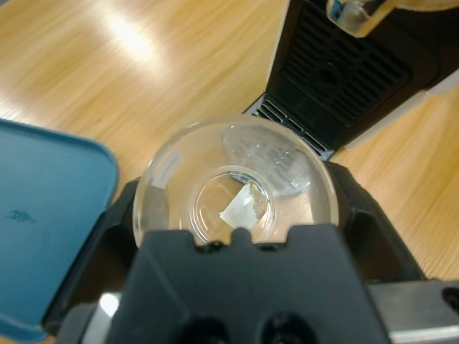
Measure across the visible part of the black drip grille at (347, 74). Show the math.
Real span ≈ 6.5 cm
Endpoints: (295, 33), (381, 101)
Span in the image = √((381 - 295)² + (101 - 33)²) = 110 px
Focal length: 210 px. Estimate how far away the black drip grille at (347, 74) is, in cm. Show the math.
Distance from the camera = focal length · real span / span in the image = 210 · 6.5 / 110 = 12.4 cm
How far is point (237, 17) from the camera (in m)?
0.242
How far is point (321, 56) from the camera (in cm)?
12.8
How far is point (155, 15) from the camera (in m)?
0.237
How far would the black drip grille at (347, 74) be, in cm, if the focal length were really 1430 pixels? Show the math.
Distance from the camera = focal length · real span / span in the image = 1430 · 6.5 / 110 = 84.5 cm
